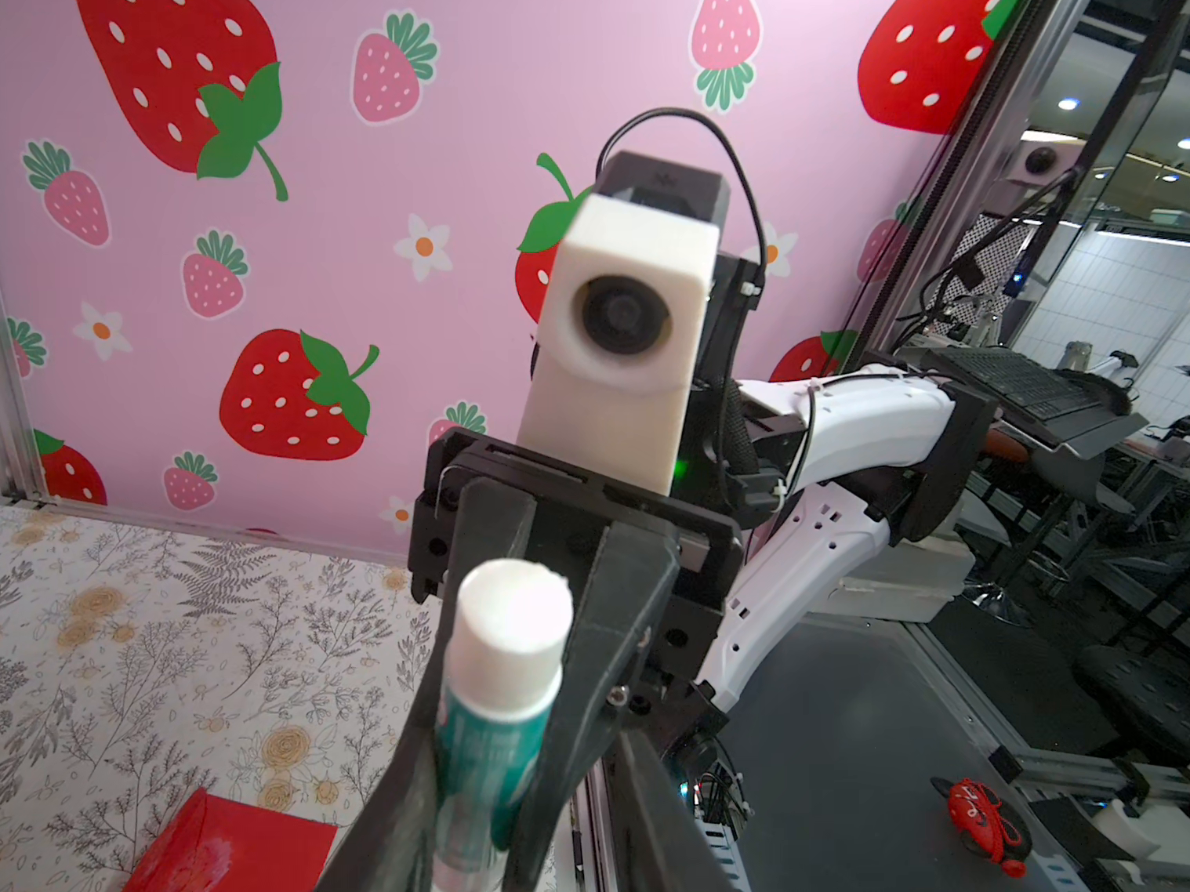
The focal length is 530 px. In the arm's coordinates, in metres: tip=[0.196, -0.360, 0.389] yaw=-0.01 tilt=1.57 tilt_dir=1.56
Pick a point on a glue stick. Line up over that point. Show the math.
Glue stick: at (513, 616)
Where the gripper would land: (540, 747)
Error right in the image ≈ -0.009 m
Error up in the image ≈ -0.003 m
Image right, in the arm's axes = (cos(yaw), sin(yaw)) = (cos(-0.01), sin(-0.01)) = (1.000, -0.010)
Image up, in the arm's axes = (-sin(yaw), cos(yaw)) = (0.010, 1.000)
Move = error right · image right + error up · image up = -0.009 · (1.000, -0.010) + (-0.003) · (0.010, 1.000) = (-0.009, -0.003) m
Target = tip + move = (0.196, -0.360) + (-0.009, -0.003) = (0.187, -0.363) m
Distance to move = √((-0.009)² + (-0.003)²) = 0.009 m
Lined up to begin with (within 0.02 m)? 0.009 < 0.02, so yes
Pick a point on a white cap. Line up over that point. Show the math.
White cap: at (503, 672)
Where the gripper would land: (540, 747)
Error right in the image ≈ -0.010 m
Error up in the image ≈ -0.008 m, after correcting for the viewing angle (in raw pixels, the point is above the landing spot)
Image right, in the arm's axes = (cos(yaw), sin(yaw)) = (cos(-0.01), sin(-0.01)) = (1.000, -0.010)
Image up, in the arm's axes = (-sin(yaw), cos(yaw)) = (0.010, 1.000)
Move = error right · image right + error up · image up = -0.010 · (1.000, -0.010) + (-0.008) · (0.010, 1.000) = (-0.010, -0.008) m
Target = tip + move = (0.196, -0.360) + (-0.010, -0.008) = (0.186, -0.368) m
Distance to move = √((-0.010)² + (-0.008)²) = 0.013 m
Lined up to begin with (within 0.02 m)? 0.013 < 0.02, so yes
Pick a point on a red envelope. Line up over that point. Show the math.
Red envelope: at (231, 851)
Where the gripper would land: (540, 747)
Error right in the image ≈ -0.170 m
Error up in the image ≈ 0.156 m, after correcting for the viewing angle (in raw pixels, the point is below the landing spot)
Image right, in the arm's axes = (cos(yaw), sin(yaw)) = (cos(-0.01), sin(-0.01)) = (1.000, -0.010)
Image up, in the arm's axes = (-sin(yaw), cos(yaw)) = (0.010, 1.000)
Move = error right · image right + error up · image up = -0.170 · (1.000, -0.010) + 0.156 · (0.010, 1.000) = (-0.168, 0.158) m
Target = tip + move = (0.196, -0.360) + (-0.168, 0.158) = (0.028, -0.202) m
Distance to move = √((-0.168)² + 0.158²) = 0.231 m
Lined up to begin with (within 0.02 m)? 0.231 ≥ 0.02, so no
